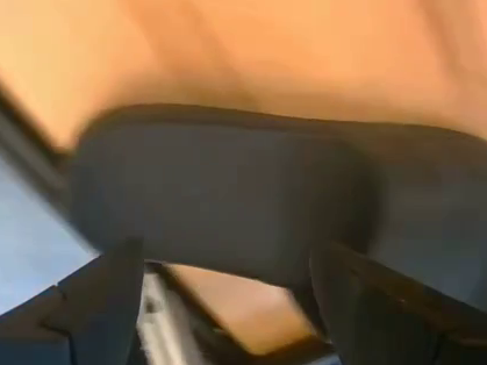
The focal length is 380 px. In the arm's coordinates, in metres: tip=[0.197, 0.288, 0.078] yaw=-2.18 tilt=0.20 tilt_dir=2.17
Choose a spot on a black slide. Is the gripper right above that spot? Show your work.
Black slide: at (293, 200)
Spot straight below the gripper: (233, 151)
Offset right in the image: about 0.028 m
Offset up in the image: about -0.019 m
Image right, in the arm's axes = (cos(yaw), sin(yaw)) = (cos(-2.18), sin(-2.18)) = (-0.572, -0.820)
Image up, in the arm's axes = (-sin(yaw), cos(yaw)) = (0.820, -0.572)
Move = offset right * image right + offset up * image up = 0.028 * (-0.572, -0.820) + (-0.019) * (0.820, -0.572) = (-0.032, -0.012) m
Goal = tip + move = (0.197, 0.288) + (-0.032, -0.012) = (0.165, 0.276) m
Length of the move = sqrt((-0.032)^2 + (-0.012)^2) = 0.034 m
Lined up (within 0.02 m)? 0.034 >= 0.02, so no
